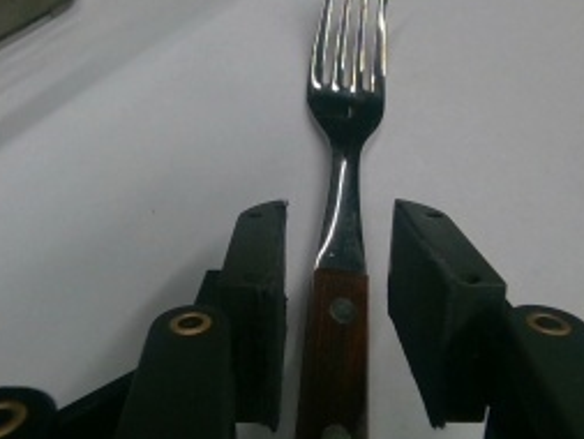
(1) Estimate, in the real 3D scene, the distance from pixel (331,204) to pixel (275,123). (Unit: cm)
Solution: 3.2 cm
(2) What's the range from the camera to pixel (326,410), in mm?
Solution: 99 mm
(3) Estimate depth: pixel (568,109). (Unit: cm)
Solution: 16.3 cm
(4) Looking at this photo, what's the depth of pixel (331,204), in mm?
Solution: 134 mm
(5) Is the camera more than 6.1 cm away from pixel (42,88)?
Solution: yep
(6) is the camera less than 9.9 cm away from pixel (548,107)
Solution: nope
